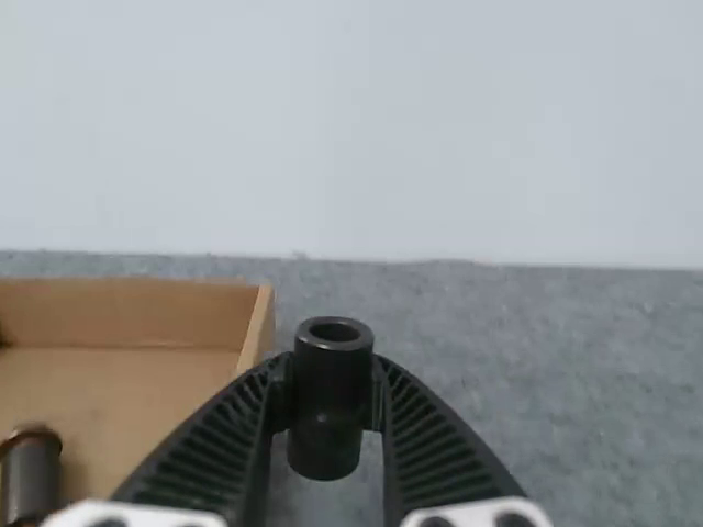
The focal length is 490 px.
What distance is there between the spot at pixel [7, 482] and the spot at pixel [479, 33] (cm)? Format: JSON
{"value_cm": 37.1}
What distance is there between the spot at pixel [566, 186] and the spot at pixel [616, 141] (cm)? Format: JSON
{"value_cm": 4.9}
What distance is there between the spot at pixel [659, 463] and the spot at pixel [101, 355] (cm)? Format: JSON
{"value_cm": 31.1}
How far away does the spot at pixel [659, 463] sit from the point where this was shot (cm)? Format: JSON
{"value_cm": 25.7}
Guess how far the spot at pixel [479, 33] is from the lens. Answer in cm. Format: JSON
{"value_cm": 35.5}
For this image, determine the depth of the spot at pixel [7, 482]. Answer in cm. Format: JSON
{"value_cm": 18.5}
